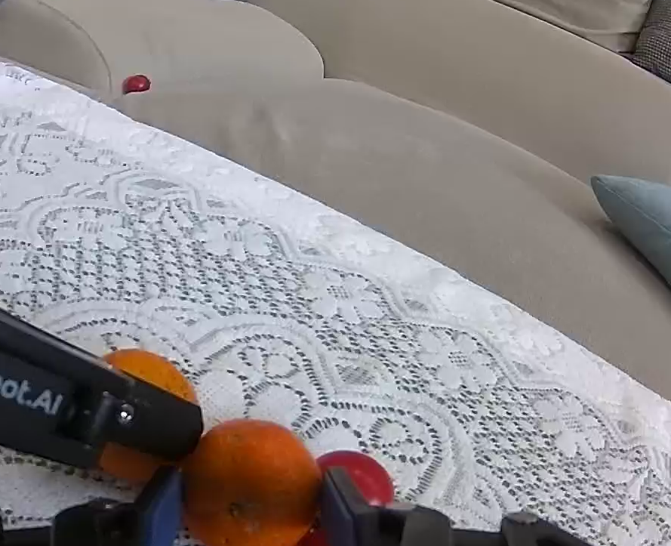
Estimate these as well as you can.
How far from the camera would you say the surface at 201,336 is? No need to be exact. Reply in plain English.

Maybe 25 cm.

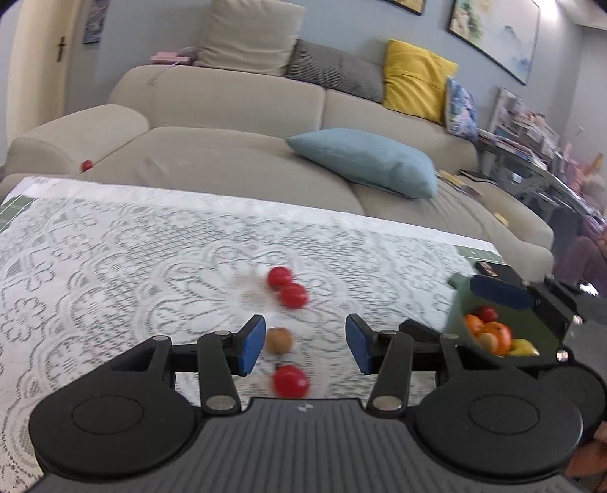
How far from the camera would you say the surface at 201,306 is? No need to be exact. Reply in plain English.

Maybe 28 cm.

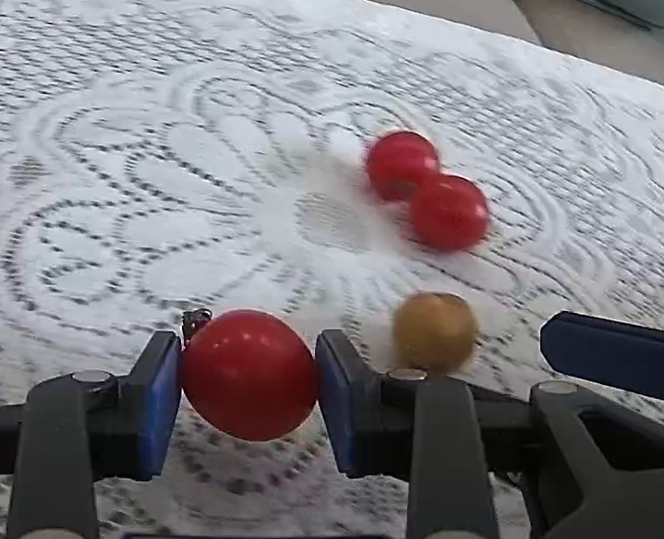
How far from the camera would you say the surface at 321,42 is? No need to be exact. Reply in plain English.

Maybe 39 cm.

